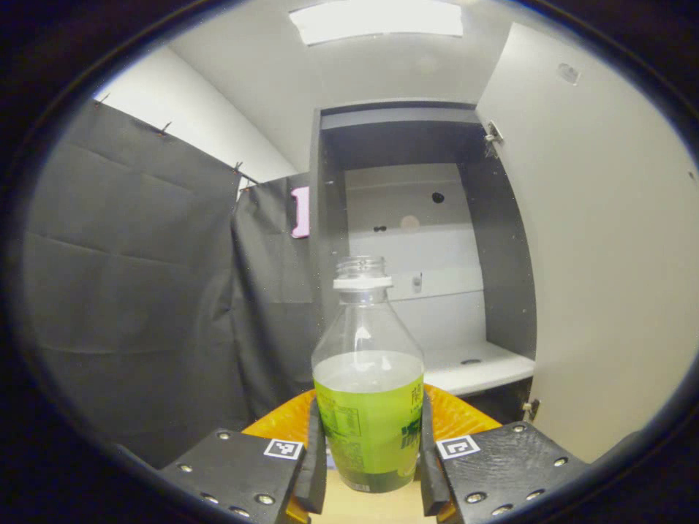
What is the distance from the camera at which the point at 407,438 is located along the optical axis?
0.281 ft

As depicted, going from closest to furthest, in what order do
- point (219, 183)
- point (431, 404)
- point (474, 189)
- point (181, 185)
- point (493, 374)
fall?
point (431, 404) < point (493, 374) < point (474, 189) < point (181, 185) < point (219, 183)

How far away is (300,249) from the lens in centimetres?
111.6

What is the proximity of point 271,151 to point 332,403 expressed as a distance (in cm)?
305.3

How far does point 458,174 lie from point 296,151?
272.9 cm

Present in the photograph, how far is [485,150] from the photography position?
0.43m

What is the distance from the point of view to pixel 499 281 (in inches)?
19.04

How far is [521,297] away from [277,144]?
315.8 cm

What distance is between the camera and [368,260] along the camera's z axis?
0.12 metres

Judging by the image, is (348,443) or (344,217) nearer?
(348,443)

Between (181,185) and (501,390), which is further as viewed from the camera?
(181,185)

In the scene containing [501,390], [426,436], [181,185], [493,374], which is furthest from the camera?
[181,185]

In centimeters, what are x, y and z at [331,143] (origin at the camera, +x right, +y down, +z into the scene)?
(-4.9, -33.8, 51.8)

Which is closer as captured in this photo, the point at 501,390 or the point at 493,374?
the point at 493,374

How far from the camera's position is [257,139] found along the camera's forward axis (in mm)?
2217

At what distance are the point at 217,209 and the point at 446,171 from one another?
110.0cm

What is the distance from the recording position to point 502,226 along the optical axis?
440 mm

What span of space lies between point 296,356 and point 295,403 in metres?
0.92

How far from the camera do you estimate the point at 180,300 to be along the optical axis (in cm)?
77.0

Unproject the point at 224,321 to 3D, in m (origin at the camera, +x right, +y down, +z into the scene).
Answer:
(-0.579, 0.308, 0.937)

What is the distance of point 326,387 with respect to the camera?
9.5cm

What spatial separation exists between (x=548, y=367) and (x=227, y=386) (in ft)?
3.71

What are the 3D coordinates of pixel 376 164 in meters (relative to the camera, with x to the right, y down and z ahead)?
(0.084, -0.357, 0.686)
